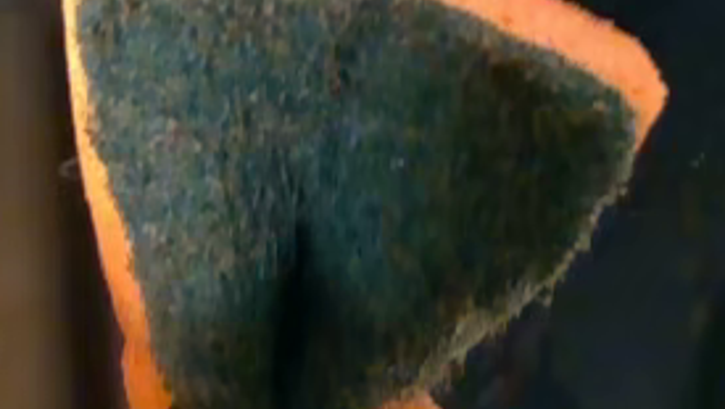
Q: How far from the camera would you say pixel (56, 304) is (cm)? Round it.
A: 22 cm.
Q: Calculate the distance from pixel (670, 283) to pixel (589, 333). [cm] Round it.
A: 2 cm.
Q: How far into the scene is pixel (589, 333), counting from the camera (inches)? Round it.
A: 8 in.
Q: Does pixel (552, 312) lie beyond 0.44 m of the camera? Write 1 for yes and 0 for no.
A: 0
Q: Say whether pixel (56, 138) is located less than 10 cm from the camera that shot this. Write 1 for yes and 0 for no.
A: 0
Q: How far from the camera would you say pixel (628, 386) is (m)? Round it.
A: 0.21 m.
